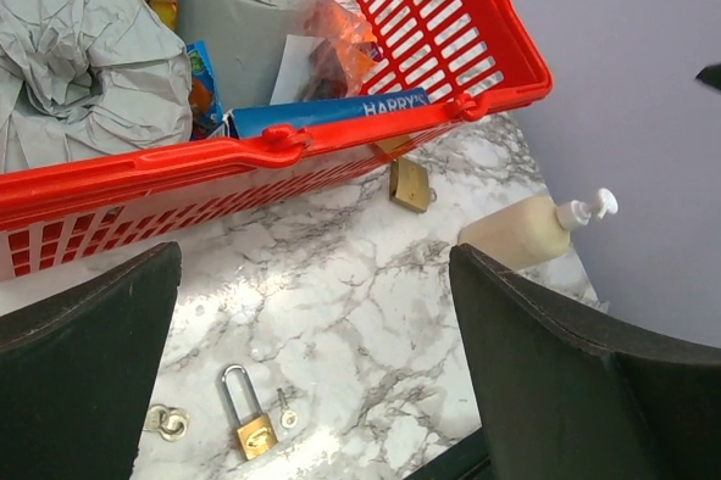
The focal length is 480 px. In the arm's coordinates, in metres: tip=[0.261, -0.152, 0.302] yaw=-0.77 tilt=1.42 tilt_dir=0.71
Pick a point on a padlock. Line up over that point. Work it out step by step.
Padlock: pixel (255, 434)
Going straight down, the gripper lands at: (123, 377)
Gap right in the image: about 0.109 m
Gap up in the image: about -0.035 m
Image right, in the arm's axes = (cos(yaw), sin(yaw)) = (cos(-0.77), sin(-0.77)) = (0.718, -0.696)
Image up, in the arm's axes = (-sin(yaw), cos(yaw)) = (0.696, 0.718)
Move = gap right * image right + gap up * image up = 0.109 * (0.718, -0.696) + (-0.035) * (0.696, 0.718) = (0.054, -0.101) m
Target = tip + move = (0.261, -0.152) + (0.054, -0.101) = (0.315, -0.253) m
Distance to move = sqrt(0.054^2 + (-0.101)^2) = 0.115 m
Lined up before moving (within 0.02 m)? 0.115 >= 0.02, so no
